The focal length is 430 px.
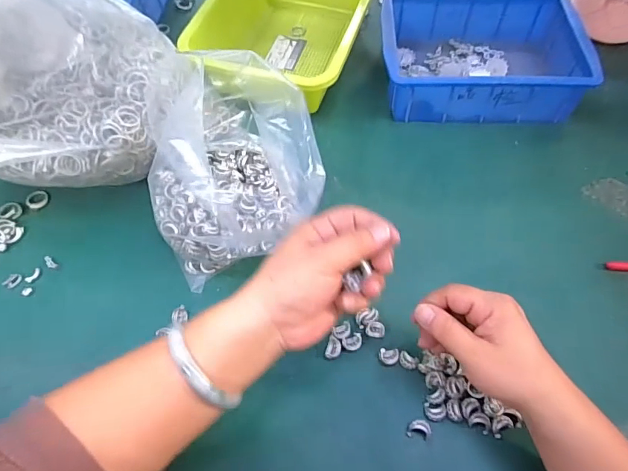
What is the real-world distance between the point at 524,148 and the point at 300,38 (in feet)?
1.119

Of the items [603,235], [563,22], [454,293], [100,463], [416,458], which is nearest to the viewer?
[100,463]

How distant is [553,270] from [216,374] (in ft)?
1.167

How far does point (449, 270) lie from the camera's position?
17.68 inches

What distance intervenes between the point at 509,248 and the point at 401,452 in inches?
9.08

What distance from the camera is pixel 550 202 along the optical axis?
46.0 centimetres

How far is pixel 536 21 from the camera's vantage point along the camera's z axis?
0.557 m

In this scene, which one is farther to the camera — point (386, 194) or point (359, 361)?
point (386, 194)

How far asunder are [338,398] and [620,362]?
10.33 inches

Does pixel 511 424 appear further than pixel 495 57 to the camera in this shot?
No

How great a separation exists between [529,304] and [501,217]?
0.312 feet

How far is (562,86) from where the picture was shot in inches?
18.29

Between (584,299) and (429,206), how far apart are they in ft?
0.595

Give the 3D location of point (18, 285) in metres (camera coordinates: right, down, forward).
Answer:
(-0.288, 0.048, 0.435)

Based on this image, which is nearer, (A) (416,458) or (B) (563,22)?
(A) (416,458)

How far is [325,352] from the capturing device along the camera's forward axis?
39.1 cm

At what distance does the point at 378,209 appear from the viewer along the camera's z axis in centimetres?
48.3

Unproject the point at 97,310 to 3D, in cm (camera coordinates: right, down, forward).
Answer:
(-21.3, 7.4, 43.7)

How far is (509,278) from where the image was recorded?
0.435m

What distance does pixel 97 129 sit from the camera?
390 mm

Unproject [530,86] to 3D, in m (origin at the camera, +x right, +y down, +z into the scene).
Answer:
(0.248, -0.170, 0.473)

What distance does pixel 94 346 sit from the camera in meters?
0.428

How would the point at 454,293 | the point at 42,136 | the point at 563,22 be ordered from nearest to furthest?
1. the point at 454,293
2. the point at 42,136
3. the point at 563,22
